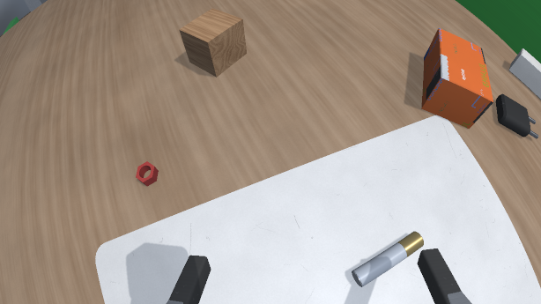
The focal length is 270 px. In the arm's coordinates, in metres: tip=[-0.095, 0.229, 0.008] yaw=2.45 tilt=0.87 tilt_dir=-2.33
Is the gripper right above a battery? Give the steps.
Battery: pixel (388, 259)
Going straight down, the gripper lands at: (308, 270)
Error right in the image ≈ 0.042 m
Error up in the image ≈ 0.002 m
Image right, in the arm's axes = (cos(yaw), sin(yaw)) = (cos(2.45), sin(2.45)) = (-0.770, 0.638)
Image up, in the arm's axes = (-sin(yaw), cos(yaw)) = (-0.638, -0.770)
Move = error right × image right + error up × image up = 0.042 × (-0.770, 0.638) + 0.002 × (-0.638, -0.770) = (-0.034, 0.025) m
Target = tip + move = (-0.095, 0.229) + (-0.034, 0.025) = (-0.129, 0.254) m
Length of the move = √((-0.034)² + 0.025²) = 0.042 m
Lined up (within 0.02 m)? 0.042 ≥ 0.02, so no
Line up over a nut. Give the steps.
Nut: pixel (144, 170)
Going straight down, the gripper lands at: (308, 270)
Error right in the image ≈ -0.106 m
Error up in the image ≈ 0.056 m
Image right, in the arm's axes = (cos(yaw), sin(yaw)) = (cos(2.45), sin(2.45)) = (-0.770, 0.638)
Image up, in the arm's axes = (-sin(yaw), cos(yaw)) = (-0.638, -0.770)
Move = error right × image right + error up × image up = -0.106 × (-0.770, 0.638) + 0.056 × (-0.638, -0.770) = (0.046, -0.111) m
Target = tip + move = (-0.095, 0.229) + (0.046, -0.111) = (-0.049, 0.118) m
Length of the move = √(0.046² + (-0.111)²) = 0.120 m
Lined up before moving (within 0.02 m)? 0.120 ≥ 0.02, so no
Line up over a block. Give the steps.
Block: pixel (214, 40)
Going straight down, the gripper lands at: (308, 270)
Error right in the image ≈ -0.065 m
Error up in the image ≈ 0.143 m
Image right, in the arm's axes = (cos(yaw), sin(yaw)) = (cos(2.45), sin(2.45)) = (-0.770, 0.638)
Image up, in the arm's axes = (-sin(yaw), cos(yaw)) = (-0.638, -0.770)
Move = error right × image right + error up × image up = -0.065 × (-0.770, 0.638) + 0.143 × (-0.638, -0.770) = (-0.041, -0.152) m
Target = tip + move = (-0.095, 0.229) + (-0.041, -0.152) = (-0.136, 0.077) m
Length of the move = √((-0.041)² + (-0.152)²) = 0.157 m
Lined up before moving (within 0.02 m)? 0.157 ≥ 0.02, so no
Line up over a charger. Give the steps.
Charger: pixel (514, 116)
Going straight down, the gripper lands at: (308, 270)
Error right in the image ≈ 0.185 m
Error up in the image ≈ 0.109 m
Image right, in the arm's axes = (cos(yaw), sin(yaw)) = (cos(2.45), sin(2.45)) = (-0.770, 0.638)
Image up, in the arm's axes = (-sin(yaw), cos(yaw)) = (-0.638, -0.770)
Move = error right × image right + error up × image up = 0.185 × (-0.770, 0.638) + 0.109 × (-0.638, -0.770) = (-0.212, 0.034) m
Target = tip + move = (-0.095, 0.229) + (-0.212, 0.034) = (-0.307, 0.263) m
Length of the move = √((-0.212)² + 0.034²) = 0.215 m
Lined up before moving (within 0.02 m)? 0.215 ≥ 0.02, so no
